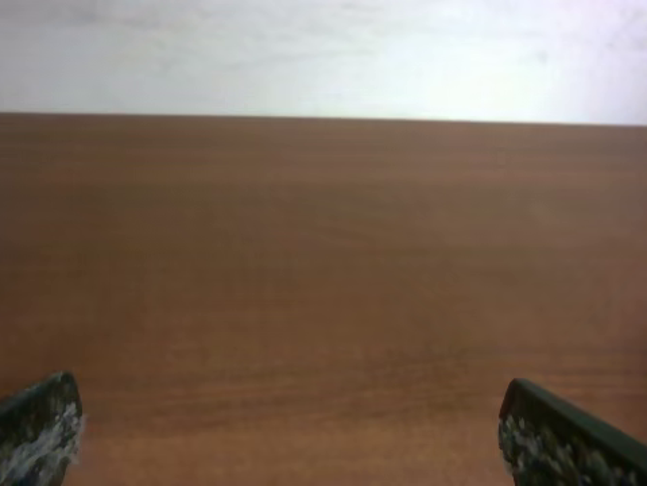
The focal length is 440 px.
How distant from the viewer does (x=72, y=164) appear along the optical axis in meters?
0.485

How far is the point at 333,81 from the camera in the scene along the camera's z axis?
58.0 centimetres

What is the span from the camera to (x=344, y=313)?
379 millimetres

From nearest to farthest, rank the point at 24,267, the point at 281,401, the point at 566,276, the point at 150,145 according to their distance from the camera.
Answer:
1. the point at 281,401
2. the point at 24,267
3. the point at 566,276
4. the point at 150,145

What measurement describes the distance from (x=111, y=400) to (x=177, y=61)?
0.410m

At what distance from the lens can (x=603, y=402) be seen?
1.134ft

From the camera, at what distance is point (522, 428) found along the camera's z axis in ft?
0.297

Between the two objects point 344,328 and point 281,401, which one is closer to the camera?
point 281,401

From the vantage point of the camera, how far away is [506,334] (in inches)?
15.08

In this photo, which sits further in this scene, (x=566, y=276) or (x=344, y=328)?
(x=566, y=276)

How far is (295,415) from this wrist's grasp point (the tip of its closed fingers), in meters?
0.233

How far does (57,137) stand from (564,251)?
59.5 cm

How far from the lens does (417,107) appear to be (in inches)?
24.48

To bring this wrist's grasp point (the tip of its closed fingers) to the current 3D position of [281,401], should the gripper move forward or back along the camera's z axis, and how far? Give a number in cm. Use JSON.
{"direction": "forward", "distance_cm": 22.1}

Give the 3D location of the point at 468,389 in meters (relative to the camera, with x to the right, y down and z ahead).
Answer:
(0.110, 0.112, 0.340)

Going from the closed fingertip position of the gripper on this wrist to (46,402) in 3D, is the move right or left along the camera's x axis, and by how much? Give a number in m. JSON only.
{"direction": "left", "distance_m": 0.045}

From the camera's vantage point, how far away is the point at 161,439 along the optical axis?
0.286 metres

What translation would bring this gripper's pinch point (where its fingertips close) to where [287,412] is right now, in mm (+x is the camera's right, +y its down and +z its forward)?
(-19, 87, 216)

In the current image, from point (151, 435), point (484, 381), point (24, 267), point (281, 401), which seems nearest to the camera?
point (151, 435)

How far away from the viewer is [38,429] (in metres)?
0.075

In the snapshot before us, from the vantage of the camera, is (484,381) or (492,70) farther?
(492,70)

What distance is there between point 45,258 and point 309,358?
0.845ft

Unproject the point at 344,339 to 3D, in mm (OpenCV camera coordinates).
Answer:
(17, 79, 359)

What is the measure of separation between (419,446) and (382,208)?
9.98 inches

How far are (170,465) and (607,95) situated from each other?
0.721m

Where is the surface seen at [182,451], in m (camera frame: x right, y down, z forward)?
(-0.093, 0.137, 0.282)
